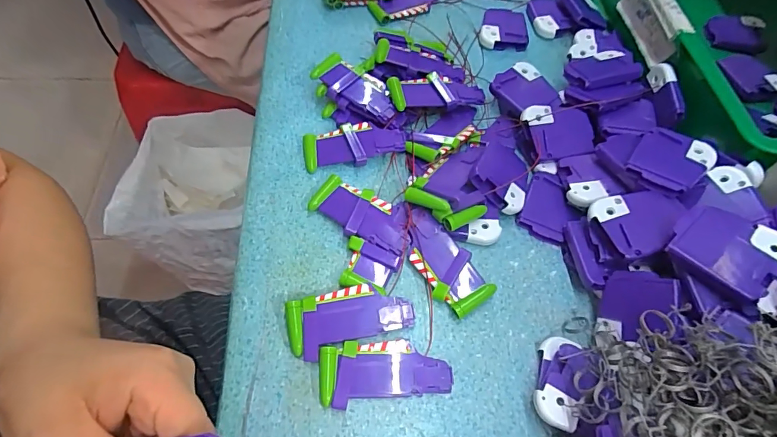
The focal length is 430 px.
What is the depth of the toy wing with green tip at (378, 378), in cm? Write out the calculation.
Opposite edges: (319, 388), (451, 367)
Real size ~ 9.3 cm
Apparent size = sqrt((451 - 319)**2 + (388 - 367)**2) = 134 px
Distance = focal length * real size / apparent size = 430 * 9.3 / 134 = 29.8 cm
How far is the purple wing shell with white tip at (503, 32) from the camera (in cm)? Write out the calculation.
Opposite edges: (478, 36), (528, 36)
Real size ~ 5.7 cm
Apparent size = 528 - 478 = 50 px
Distance = focal length * real size / apparent size = 430 * 5.7 / 50 = 49.0 cm
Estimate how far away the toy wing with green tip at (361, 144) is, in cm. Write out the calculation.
Opposite edges: (302, 152), (406, 135)
Real size ~ 9.4 cm
Apparent size = sqrt((406 - 302)**2 + (152 - 135)**2) = 105 px
Distance = focal length * real size / apparent size = 430 * 9.4 / 105 = 38.5 cm
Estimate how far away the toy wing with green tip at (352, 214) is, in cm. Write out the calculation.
Opposite edges: (310, 197), (408, 241)
Real size ~ 8.9 cm
Apparent size = sqrt((408 - 310)**2 + (241 - 197)**2) = 107 px
Distance = focal length * real size / apparent size = 430 * 8.9 / 107 = 35.8 cm
